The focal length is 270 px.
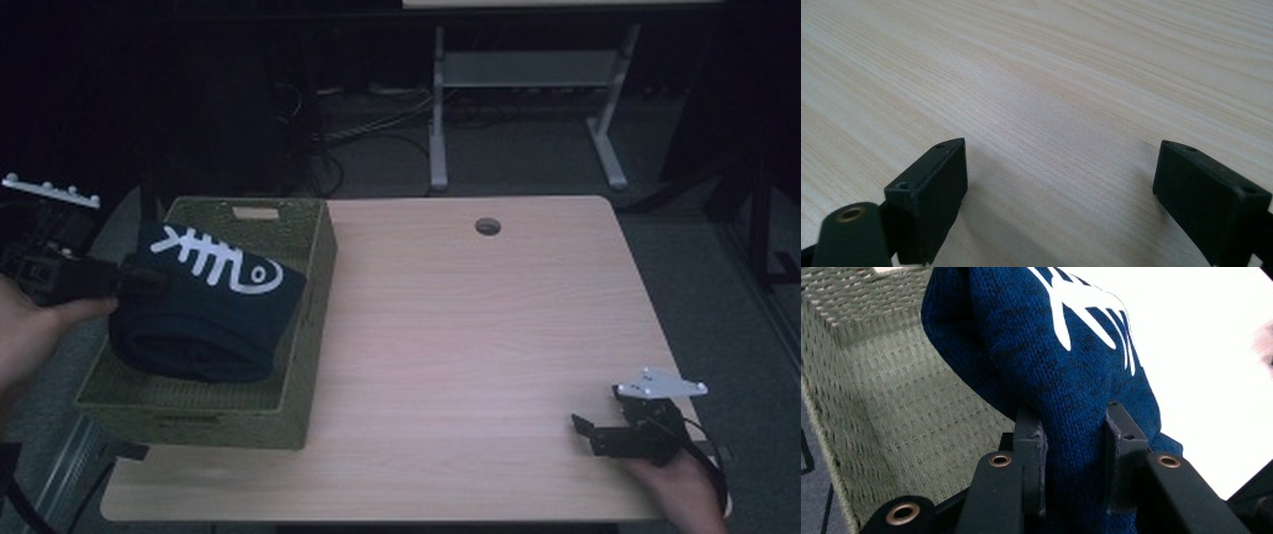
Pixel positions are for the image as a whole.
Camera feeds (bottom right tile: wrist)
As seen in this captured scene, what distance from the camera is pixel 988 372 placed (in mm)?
114

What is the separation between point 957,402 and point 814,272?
206 mm

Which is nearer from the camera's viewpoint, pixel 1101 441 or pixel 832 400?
pixel 1101 441

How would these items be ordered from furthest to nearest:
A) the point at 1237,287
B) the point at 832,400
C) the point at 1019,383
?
the point at 1237,287 > the point at 832,400 > the point at 1019,383

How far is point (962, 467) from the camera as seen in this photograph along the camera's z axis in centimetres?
33.3

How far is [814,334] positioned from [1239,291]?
28.03 inches

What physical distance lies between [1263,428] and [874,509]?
21.79 inches

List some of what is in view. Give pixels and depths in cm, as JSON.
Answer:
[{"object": "blue knit", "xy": [1060, 377], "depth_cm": 8.7}]

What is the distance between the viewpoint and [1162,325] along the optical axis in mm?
468

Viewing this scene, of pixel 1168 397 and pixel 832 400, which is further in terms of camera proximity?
pixel 1168 397

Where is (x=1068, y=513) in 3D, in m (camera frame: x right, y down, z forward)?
(0.011, 0.038, 0.090)

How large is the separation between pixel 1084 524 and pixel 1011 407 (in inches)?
2.18

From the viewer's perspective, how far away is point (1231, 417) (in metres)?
0.425

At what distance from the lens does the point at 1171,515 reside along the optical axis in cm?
5.5

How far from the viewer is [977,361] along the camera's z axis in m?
0.112

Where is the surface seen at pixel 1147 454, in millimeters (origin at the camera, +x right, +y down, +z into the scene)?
(32, 16, 77)

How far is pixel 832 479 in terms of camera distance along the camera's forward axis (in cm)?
20.7

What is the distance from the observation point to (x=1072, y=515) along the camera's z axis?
0.089 metres
